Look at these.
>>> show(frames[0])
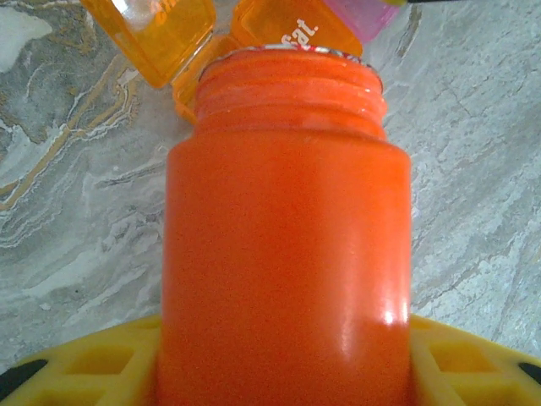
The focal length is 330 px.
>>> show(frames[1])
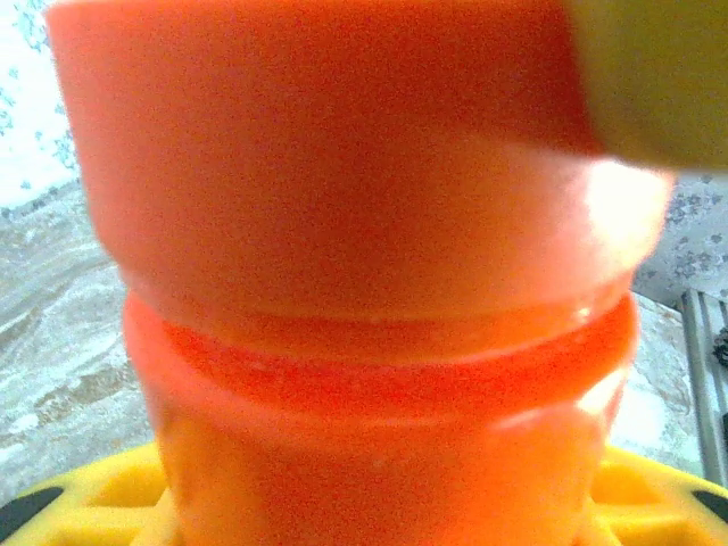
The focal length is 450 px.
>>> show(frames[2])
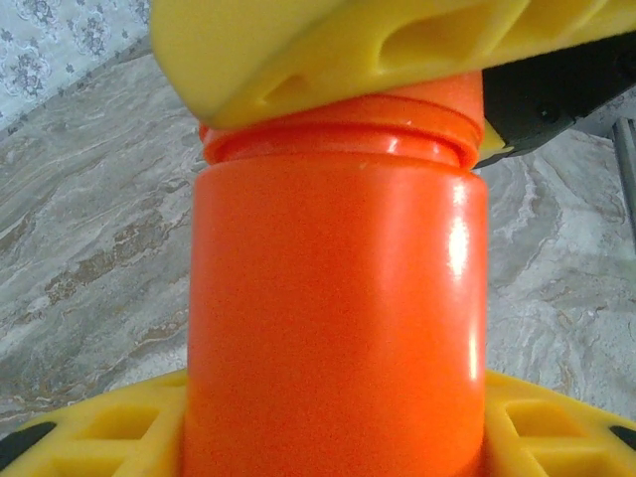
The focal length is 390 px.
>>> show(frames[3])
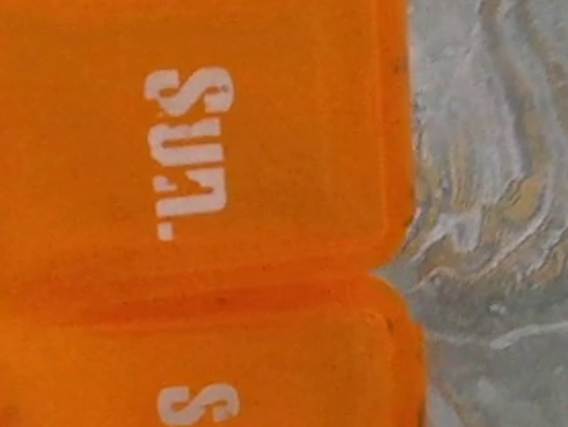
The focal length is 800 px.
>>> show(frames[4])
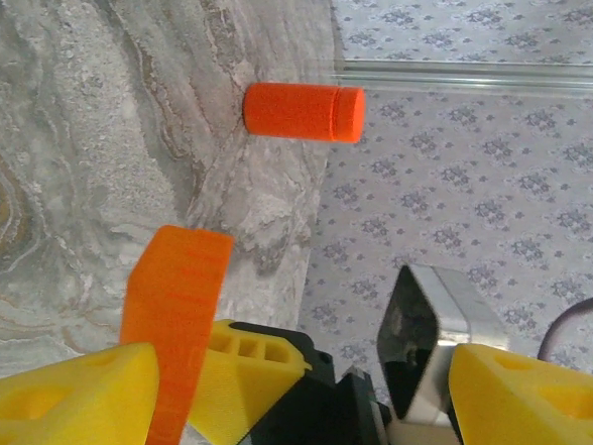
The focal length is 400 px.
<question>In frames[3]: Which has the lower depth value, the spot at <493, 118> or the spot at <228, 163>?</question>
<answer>the spot at <228, 163></answer>
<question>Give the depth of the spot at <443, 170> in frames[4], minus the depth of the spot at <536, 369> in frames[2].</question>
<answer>0.400 meters</answer>
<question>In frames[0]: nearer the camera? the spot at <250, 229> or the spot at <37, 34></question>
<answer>the spot at <250, 229></answer>
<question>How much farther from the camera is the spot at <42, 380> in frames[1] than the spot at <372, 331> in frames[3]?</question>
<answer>0.274 meters</answer>
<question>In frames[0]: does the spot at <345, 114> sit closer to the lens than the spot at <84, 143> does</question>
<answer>yep</answer>
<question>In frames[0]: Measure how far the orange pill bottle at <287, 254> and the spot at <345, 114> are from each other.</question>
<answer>about 0.029 meters</answer>
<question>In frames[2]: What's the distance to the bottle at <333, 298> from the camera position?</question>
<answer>about 0.052 meters</answer>
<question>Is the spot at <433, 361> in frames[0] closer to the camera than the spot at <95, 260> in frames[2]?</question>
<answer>yep</answer>
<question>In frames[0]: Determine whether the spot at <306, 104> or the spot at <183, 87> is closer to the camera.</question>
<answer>the spot at <306, 104></answer>
